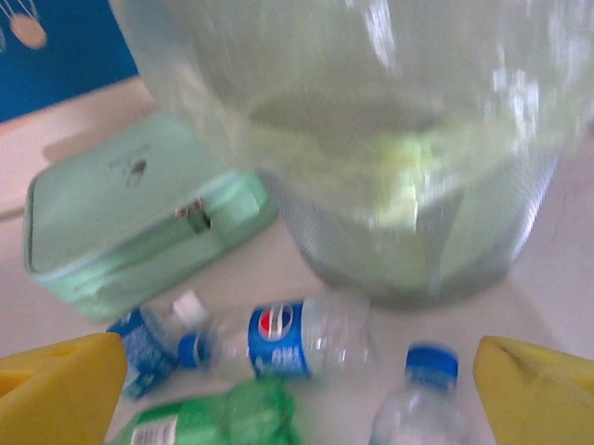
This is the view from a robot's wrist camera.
> Going by the photo, to move the blue cap at (432,362) to where the blue Pepsi label is, would you go right or left?
A: right
B: left
B
> which way should the gripper go, right or left, to give the green bottle more room?
A: right
B: left
A
> which way does the green bottle move in the image to get to the blue Pepsi label, up or down?
A: down
B: up
B
